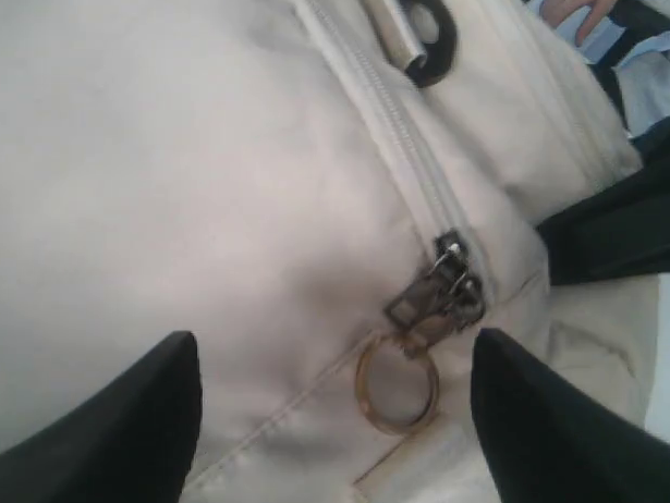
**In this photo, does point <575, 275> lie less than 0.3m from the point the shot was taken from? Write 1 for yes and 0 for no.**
1

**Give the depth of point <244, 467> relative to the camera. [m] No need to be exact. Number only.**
0.17

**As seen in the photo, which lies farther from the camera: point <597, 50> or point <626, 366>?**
point <597, 50>

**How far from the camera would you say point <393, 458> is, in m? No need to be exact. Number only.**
0.18

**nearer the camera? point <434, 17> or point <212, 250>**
point <212, 250>

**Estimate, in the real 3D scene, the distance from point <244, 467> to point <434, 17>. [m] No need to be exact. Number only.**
0.17

